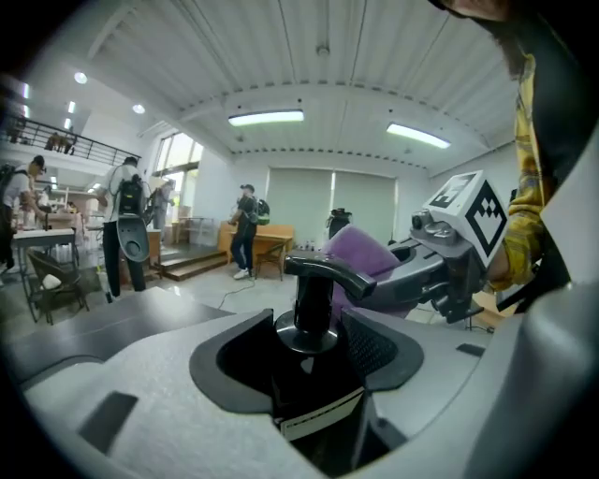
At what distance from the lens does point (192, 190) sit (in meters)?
4.037

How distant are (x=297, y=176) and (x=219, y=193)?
224.0cm

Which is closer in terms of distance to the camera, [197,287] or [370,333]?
[370,333]

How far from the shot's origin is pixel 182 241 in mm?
3405

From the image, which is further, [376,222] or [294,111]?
[376,222]

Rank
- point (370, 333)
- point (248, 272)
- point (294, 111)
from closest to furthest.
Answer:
point (370, 333), point (294, 111), point (248, 272)

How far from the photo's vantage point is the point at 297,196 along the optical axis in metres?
3.672

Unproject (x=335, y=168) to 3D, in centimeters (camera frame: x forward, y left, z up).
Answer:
(345.4, -80.6, 186.2)

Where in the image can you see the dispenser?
[312, 281]

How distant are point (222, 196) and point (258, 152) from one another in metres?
1.621

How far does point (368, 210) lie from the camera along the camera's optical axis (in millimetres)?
3592

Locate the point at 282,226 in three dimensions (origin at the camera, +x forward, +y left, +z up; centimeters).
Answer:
(356.2, 57.4, 32.4)

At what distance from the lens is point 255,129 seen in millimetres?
2493

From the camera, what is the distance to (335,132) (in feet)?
8.134

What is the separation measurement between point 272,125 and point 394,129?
7.385 ft

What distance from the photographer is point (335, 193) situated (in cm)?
362.1

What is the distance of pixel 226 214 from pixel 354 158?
12.325 ft

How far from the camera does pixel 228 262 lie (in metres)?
2.855
